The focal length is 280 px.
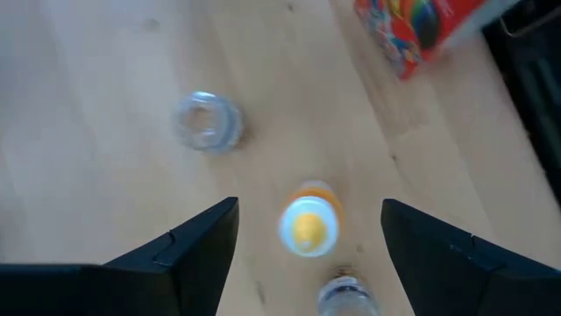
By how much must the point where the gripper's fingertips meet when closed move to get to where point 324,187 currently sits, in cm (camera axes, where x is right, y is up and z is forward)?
(2.3, -0.2, 11.6)

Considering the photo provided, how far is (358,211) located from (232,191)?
0.339 feet

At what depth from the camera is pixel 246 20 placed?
236 mm

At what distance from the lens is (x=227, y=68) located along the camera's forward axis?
0.238m

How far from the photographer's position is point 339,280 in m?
0.197

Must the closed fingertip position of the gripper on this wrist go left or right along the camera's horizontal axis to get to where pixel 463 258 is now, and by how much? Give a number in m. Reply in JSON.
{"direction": "right", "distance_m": 0.031}

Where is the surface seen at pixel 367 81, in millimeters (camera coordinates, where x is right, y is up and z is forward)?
(66, 63, 222)

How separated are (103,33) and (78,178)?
0.439ft

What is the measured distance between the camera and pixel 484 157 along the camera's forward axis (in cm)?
21.1

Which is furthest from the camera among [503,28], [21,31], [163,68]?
[21,31]

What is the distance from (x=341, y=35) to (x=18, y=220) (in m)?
0.338

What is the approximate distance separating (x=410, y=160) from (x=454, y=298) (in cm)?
16.5

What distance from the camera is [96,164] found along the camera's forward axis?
0.836 ft

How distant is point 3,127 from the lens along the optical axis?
0.269 m

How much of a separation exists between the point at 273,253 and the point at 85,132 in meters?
0.202

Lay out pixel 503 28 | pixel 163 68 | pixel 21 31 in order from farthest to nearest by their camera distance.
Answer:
1. pixel 21 31
2. pixel 163 68
3. pixel 503 28

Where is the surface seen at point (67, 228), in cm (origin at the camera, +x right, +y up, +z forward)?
(-19.9, -6.2, 25.9)

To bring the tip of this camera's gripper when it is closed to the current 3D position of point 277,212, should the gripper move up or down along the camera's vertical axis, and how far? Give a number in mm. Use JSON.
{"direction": "down", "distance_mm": 23}

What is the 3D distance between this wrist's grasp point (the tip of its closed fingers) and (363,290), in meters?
0.107

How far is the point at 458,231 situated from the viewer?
0.077 meters

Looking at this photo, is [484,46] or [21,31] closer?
[484,46]

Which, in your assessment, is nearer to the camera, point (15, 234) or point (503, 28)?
point (503, 28)

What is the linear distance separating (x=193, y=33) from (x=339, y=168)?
16.9cm

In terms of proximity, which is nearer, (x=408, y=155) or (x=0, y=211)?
(x=408, y=155)

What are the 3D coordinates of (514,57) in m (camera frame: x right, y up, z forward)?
(0.167, 0.075, 0.203)

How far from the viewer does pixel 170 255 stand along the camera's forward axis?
2.47 inches

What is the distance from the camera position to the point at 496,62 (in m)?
0.212
